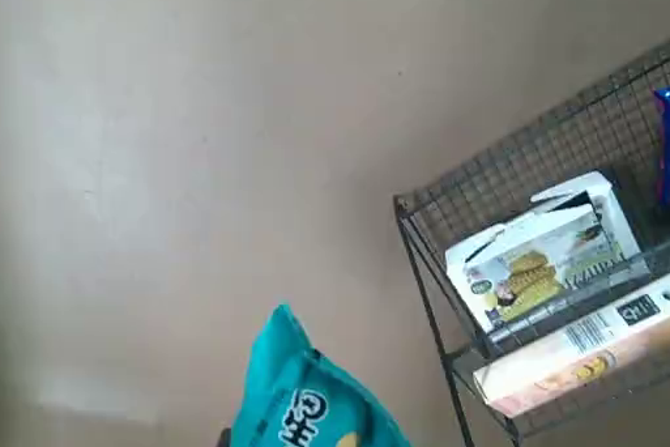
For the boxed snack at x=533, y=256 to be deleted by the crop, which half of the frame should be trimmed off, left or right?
right
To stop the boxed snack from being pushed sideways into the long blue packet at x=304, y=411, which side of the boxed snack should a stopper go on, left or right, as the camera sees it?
left
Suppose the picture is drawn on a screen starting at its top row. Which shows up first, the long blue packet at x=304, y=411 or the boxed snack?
the boxed snack
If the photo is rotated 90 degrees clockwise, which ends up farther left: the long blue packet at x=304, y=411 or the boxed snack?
the long blue packet
